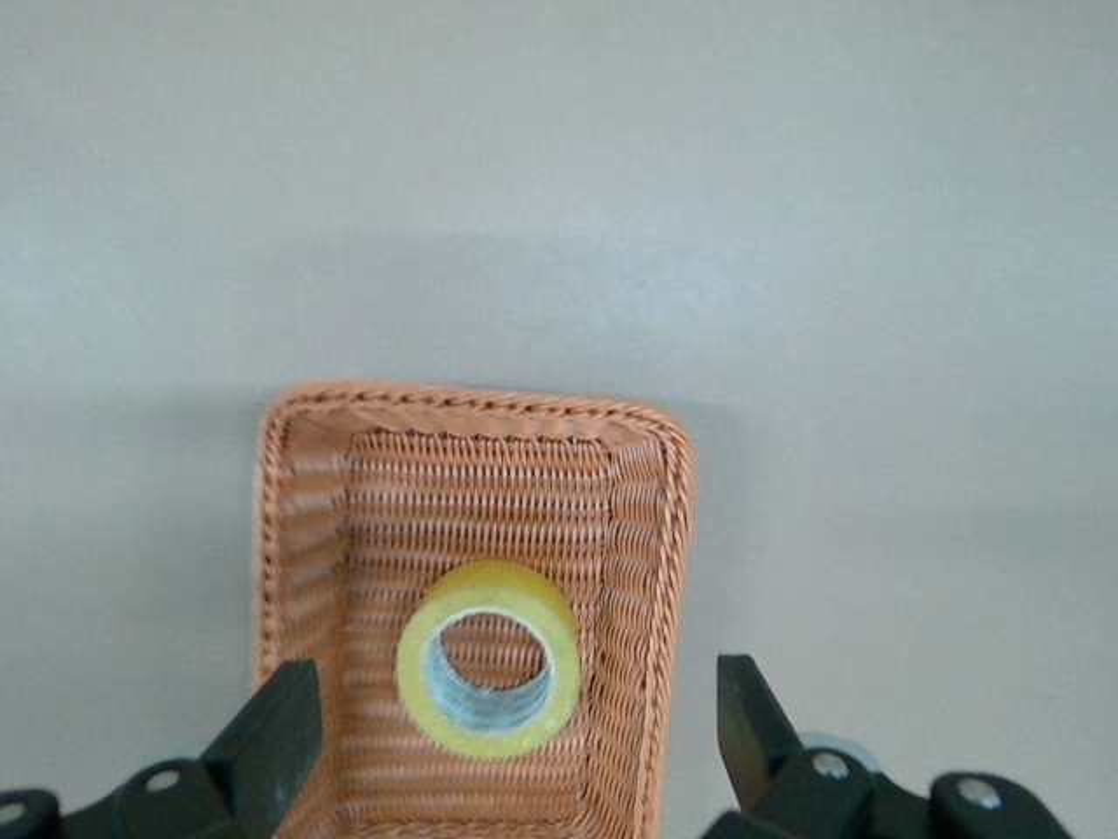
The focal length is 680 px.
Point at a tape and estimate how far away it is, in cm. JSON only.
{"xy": [476, 721], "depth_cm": 42.1}
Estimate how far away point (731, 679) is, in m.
0.135
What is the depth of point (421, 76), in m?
0.402
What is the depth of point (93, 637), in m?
0.435
